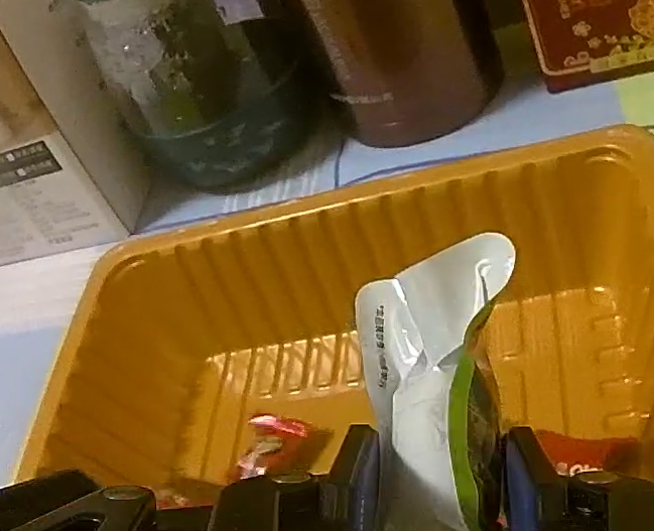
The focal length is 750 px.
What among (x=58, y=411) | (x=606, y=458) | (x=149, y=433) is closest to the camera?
(x=606, y=458)

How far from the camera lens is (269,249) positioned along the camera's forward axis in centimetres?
33.8

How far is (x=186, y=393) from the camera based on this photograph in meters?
0.37

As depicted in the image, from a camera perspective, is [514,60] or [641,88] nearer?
[641,88]

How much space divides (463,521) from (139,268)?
0.28 meters

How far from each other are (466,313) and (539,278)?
0.19 metres

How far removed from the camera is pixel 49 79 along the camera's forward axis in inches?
16.40

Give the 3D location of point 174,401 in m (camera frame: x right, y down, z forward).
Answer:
(-0.076, 0.066, 0.364)

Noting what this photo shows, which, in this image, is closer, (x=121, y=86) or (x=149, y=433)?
(x=149, y=433)

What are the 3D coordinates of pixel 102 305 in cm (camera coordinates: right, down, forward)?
(-10.8, 1.9, 35.0)

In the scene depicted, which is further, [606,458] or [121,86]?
[121,86]

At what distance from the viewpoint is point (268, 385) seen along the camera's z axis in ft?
1.16

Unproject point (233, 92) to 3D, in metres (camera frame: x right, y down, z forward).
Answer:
(-0.056, -0.099, 0.425)

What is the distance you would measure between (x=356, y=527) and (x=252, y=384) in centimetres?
26.9

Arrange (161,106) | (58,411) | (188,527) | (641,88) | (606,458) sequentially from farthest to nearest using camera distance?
(161,106), (641,88), (58,411), (606,458), (188,527)

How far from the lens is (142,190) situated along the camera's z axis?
0.50m

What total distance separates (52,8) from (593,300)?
1.149ft

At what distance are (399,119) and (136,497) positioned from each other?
0.36m

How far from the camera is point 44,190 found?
463 mm

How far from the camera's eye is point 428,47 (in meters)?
0.40

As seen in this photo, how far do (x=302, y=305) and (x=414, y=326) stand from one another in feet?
0.71

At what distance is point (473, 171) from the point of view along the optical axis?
29.9cm

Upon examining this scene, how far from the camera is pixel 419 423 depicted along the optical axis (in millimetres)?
123
